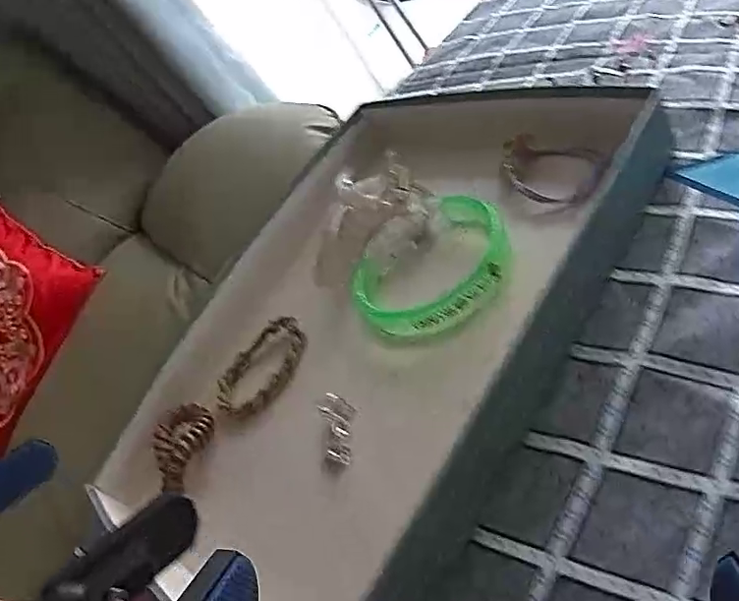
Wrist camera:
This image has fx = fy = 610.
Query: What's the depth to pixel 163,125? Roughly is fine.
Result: 111 cm.
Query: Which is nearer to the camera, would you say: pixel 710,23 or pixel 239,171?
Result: Pixel 710,23.
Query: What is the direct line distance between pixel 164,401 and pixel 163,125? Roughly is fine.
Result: 92 cm.
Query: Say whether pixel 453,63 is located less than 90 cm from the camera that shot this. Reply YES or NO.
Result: YES.
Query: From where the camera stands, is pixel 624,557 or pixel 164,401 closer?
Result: Pixel 624,557.
